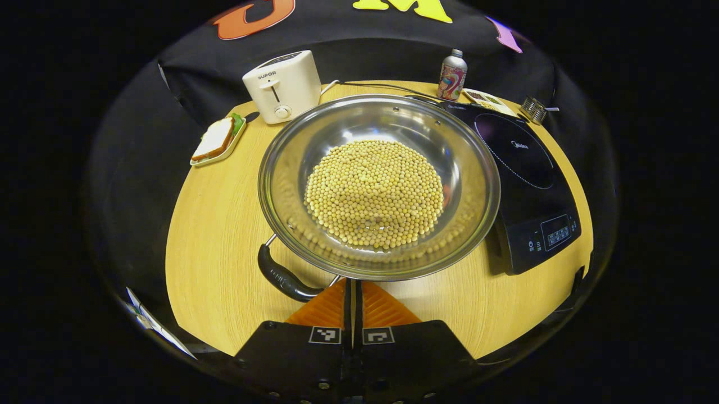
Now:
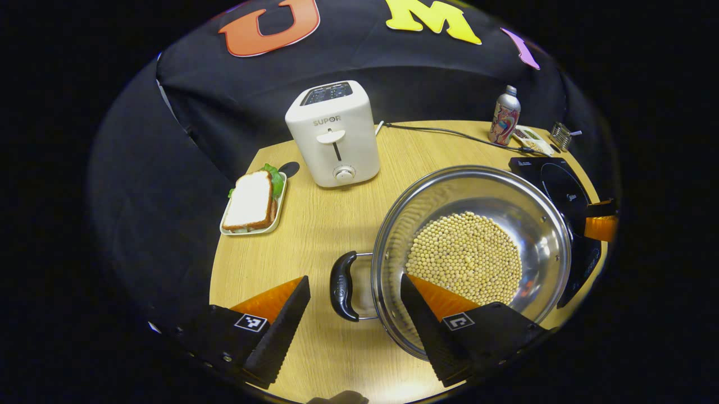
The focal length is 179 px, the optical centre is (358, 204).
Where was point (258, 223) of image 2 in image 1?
[216, 150]
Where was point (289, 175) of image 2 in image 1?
[249, 120]
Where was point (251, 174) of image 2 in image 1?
[220, 120]
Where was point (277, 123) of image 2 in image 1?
hidden
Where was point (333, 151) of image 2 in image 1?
[273, 95]
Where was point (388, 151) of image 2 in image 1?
[330, 100]
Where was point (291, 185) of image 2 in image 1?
[249, 126]
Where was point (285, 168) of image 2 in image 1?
[248, 116]
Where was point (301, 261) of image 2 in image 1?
[241, 177]
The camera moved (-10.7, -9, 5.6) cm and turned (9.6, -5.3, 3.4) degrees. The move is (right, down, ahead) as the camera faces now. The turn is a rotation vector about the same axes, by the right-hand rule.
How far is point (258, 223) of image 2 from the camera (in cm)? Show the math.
Match in image 1: (216, 150)
Lens distortion: too large to triangulate
Depth ≈ 24.5 cm
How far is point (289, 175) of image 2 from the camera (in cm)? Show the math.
Match in image 1: (249, 120)
Lens distortion: too large to triangulate
Depth ≈ 34.7 cm
